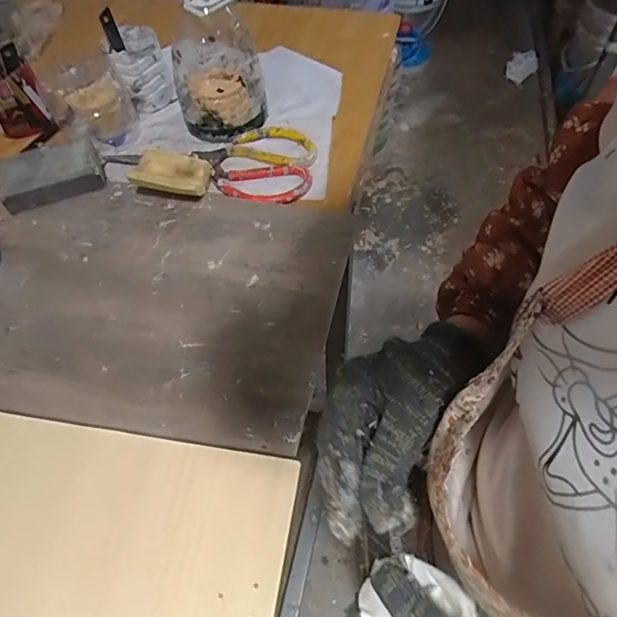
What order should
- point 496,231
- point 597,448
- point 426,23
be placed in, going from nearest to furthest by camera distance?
point 597,448
point 496,231
point 426,23

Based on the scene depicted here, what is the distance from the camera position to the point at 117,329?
396 mm

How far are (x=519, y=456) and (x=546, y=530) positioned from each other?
4.1 cm

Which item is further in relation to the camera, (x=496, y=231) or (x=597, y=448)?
(x=496, y=231)

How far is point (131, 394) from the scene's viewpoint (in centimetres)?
36.3

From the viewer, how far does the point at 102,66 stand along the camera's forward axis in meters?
0.496

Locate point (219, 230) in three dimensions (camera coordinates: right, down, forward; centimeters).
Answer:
(-8.7, -7.6, 45.3)

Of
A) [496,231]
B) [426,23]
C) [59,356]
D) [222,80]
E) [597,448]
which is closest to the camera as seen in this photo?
[597,448]

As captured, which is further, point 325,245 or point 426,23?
point 426,23

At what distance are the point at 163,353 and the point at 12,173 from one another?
275 mm

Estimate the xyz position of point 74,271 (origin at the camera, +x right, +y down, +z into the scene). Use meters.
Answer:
(-0.220, -0.034, 0.435)

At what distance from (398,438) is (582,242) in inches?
5.37

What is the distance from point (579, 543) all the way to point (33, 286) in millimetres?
446

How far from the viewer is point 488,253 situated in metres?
0.321

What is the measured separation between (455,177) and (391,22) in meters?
1.148

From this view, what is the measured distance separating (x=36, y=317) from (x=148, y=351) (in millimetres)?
111

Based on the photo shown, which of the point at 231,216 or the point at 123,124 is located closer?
the point at 231,216

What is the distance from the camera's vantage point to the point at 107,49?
1.723 ft

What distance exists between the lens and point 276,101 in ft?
1.871

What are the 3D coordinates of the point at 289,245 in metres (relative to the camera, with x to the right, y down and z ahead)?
(-0.018, -0.060, 0.440)

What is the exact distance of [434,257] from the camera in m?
1.520

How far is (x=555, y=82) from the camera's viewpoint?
1797 millimetres

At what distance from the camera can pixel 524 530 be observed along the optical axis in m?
0.266
